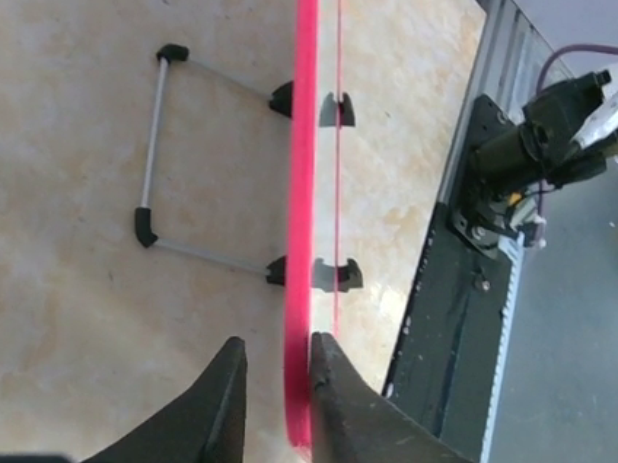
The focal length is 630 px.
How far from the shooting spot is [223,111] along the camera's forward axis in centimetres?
47.9

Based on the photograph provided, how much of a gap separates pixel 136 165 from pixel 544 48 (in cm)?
67.3

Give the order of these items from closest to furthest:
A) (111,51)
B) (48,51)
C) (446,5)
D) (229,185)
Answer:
1. (48,51)
2. (111,51)
3. (229,185)
4. (446,5)

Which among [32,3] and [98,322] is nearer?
[98,322]

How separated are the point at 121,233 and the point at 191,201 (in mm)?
60

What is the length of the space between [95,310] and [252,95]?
0.223 metres

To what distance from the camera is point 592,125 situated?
55.2cm

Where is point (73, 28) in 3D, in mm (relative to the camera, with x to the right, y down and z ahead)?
(-156, -134, 415)

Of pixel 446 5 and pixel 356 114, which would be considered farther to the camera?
pixel 446 5

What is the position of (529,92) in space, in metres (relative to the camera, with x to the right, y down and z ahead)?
(0.279, -0.175, 0.822)

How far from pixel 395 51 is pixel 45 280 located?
0.439m

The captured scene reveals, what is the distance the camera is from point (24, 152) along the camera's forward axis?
367mm

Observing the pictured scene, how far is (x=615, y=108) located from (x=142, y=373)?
432mm

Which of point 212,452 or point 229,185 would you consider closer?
point 212,452

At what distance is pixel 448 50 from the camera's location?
726 millimetres

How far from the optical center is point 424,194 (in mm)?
615

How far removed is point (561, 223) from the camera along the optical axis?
76.8 centimetres

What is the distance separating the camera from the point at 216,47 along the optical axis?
1.622 feet

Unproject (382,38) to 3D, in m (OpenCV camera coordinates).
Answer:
(0.073, -0.193, 0.647)

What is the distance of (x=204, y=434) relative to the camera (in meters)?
0.085

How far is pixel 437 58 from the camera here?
70.7 centimetres

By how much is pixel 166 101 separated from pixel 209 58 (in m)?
0.061

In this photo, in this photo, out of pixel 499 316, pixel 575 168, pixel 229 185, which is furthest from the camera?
pixel 499 316
